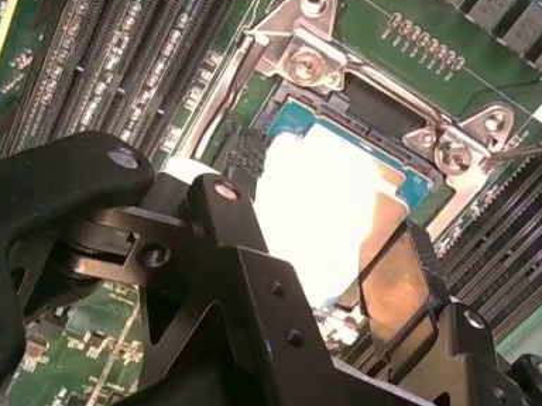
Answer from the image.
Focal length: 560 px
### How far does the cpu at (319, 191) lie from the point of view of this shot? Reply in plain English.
The cpu at (319, 191) has a depth from the camera of 5.6 in.

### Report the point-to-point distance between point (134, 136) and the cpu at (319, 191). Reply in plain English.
Taking depth into account, point (134, 136) and the cpu at (319, 191) are 1.9 in apart.

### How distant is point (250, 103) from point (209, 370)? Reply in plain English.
The 3D distance between point (209, 370) and point (250, 103) comes to 3.2 in.

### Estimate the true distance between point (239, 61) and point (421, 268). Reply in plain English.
Going straight from point (239, 61) to point (421, 268) covers 2.6 in.

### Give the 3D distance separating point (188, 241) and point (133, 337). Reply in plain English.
The Euclidean distance from point (188, 241) to point (133, 337) measures 3.7 in.

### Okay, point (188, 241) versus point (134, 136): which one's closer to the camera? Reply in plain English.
Between point (188, 241) and point (134, 136), the one closer to the camera is point (188, 241).

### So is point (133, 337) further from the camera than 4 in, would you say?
yep

